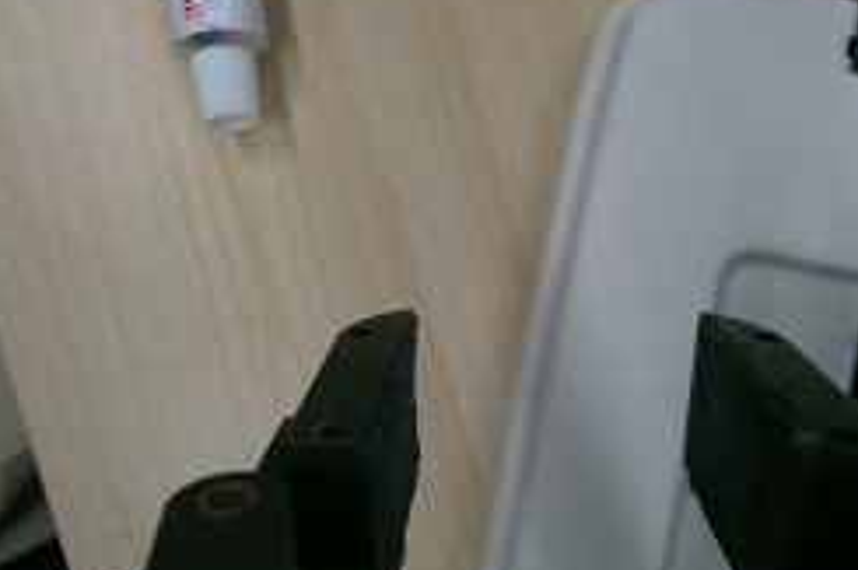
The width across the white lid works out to 14 millimetres.
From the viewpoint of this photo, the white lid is 176 millimetres away.
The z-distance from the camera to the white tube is 172 millimetres.
